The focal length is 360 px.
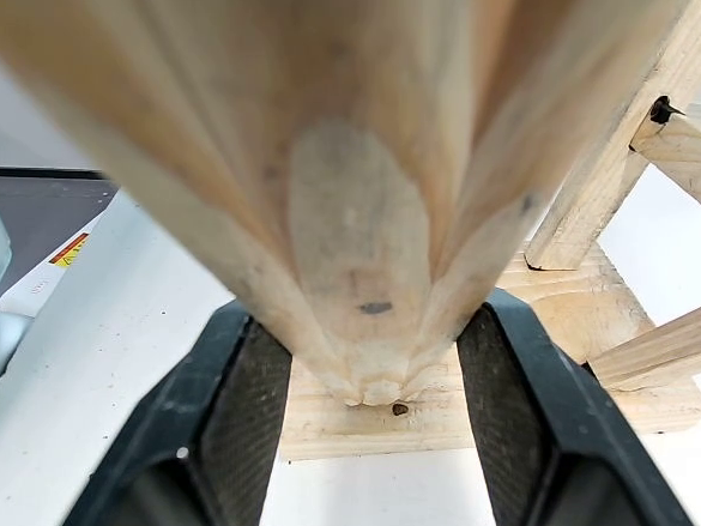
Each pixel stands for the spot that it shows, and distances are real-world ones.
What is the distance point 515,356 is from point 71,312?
29.4 centimetres

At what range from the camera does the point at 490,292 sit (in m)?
0.07

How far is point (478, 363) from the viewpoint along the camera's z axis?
0.07 metres

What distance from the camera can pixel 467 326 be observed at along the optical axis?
0.252 feet

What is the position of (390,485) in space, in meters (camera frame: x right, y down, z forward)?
(0.019, 0.108, 0.170)

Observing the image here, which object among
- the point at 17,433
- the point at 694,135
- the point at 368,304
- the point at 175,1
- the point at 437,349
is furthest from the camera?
the point at 17,433

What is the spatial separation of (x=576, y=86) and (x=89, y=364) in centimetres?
27.7

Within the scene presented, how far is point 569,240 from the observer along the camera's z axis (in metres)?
0.21

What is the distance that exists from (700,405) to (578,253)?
97 mm

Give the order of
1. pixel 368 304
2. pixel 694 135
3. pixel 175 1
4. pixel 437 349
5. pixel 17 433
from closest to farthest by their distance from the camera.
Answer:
pixel 175 1, pixel 368 304, pixel 437 349, pixel 694 135, pixel 17 433

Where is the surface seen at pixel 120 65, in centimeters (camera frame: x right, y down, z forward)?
(-2.2, -1.9, 3.7)

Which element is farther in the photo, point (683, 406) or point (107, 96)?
point (683, 406)

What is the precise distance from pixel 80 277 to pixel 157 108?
0.30m

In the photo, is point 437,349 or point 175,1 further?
point 437,349

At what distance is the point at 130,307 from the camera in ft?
0.85

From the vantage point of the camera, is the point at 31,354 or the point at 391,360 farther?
the point at 31,354

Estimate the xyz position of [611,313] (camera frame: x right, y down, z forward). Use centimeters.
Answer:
(15.1, 2.9, 20.3)

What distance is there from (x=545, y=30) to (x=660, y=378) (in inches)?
7.38

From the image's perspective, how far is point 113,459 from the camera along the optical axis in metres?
0.06

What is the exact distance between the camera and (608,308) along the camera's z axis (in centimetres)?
20.5

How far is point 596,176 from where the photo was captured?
0.18 meters

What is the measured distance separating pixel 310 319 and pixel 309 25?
0.151 feet

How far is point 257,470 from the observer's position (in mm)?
68
